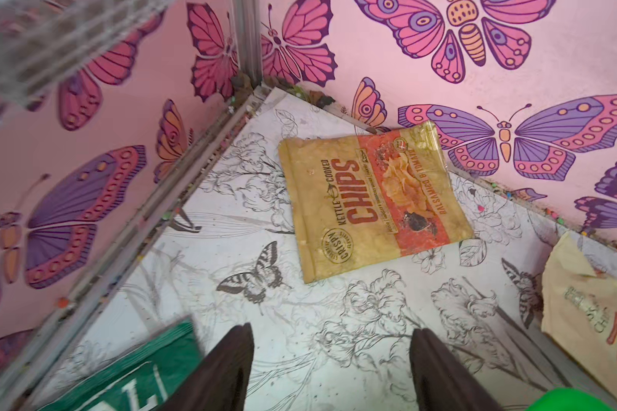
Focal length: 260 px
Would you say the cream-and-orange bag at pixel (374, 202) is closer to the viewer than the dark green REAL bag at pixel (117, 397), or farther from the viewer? Farther
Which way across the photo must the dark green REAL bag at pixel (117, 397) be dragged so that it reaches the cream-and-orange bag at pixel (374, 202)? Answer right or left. Right
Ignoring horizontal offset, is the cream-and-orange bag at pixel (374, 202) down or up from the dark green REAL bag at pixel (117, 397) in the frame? Up
